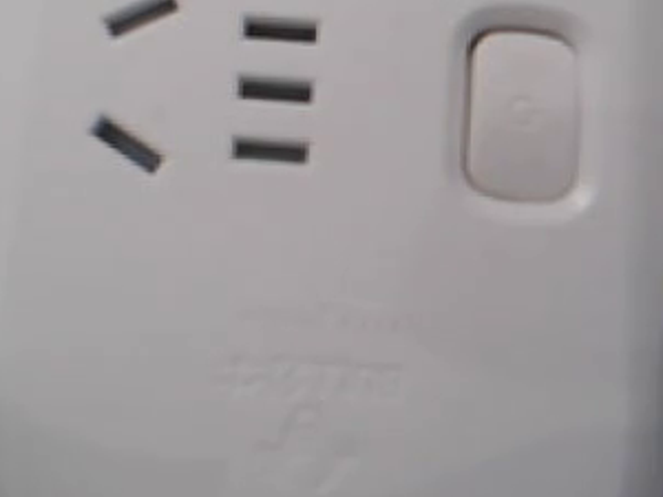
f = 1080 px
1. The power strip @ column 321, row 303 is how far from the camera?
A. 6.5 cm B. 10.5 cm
B. 10.5 cm
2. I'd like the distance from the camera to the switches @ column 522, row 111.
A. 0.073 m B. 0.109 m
B. 0.109 m
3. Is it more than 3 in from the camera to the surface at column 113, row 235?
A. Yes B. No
A. Yes
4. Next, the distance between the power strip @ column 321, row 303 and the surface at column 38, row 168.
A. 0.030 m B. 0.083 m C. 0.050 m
A. 0.030 m
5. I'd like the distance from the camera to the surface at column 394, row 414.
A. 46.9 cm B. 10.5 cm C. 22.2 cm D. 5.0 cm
B. 10.5 cm
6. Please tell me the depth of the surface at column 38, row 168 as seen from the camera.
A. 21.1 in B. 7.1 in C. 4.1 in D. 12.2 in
C. 4.1 in
